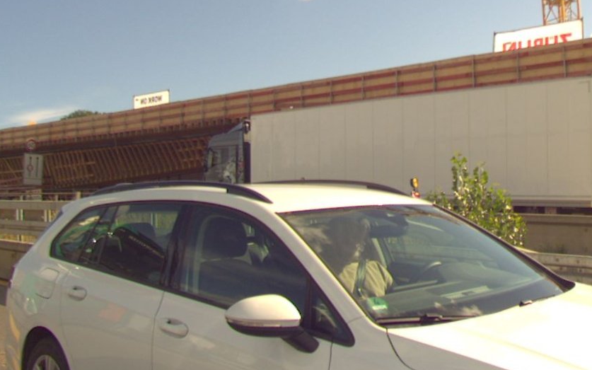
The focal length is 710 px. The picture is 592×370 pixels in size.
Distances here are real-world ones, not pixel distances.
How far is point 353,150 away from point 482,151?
191 inches

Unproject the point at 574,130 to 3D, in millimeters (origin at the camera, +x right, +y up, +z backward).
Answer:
(7064, 1336, -17304)

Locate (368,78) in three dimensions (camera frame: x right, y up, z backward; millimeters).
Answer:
(3147, 4394, -29710)

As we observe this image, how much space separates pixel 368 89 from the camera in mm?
29749

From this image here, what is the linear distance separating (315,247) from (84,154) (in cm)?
4742

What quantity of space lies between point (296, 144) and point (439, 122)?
615 centimetres

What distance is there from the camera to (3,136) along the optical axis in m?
53.4

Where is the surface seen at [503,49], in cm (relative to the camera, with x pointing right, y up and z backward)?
(767, 482, -2531)

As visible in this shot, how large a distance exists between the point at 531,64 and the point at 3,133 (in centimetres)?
4164

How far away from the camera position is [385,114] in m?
21.9

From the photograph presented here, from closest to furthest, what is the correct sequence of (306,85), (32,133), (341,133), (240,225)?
(240,225) → (341,133) → (306,85) → (32,133)

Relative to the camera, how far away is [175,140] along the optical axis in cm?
4144

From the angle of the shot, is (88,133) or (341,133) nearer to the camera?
(341,133)

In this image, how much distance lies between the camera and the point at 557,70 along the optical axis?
23.8 m

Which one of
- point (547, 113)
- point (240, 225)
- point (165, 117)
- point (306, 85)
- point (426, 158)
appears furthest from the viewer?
point (165, 117)

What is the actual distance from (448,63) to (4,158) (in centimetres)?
4069

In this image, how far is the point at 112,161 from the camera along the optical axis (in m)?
51.3

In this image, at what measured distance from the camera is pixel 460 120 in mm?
19825

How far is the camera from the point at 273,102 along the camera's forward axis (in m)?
33.8

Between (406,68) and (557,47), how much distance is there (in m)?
6.44

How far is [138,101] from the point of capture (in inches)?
1640

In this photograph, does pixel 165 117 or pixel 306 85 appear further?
pixel 165 117

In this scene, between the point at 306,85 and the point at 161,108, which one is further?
the point at 161,108
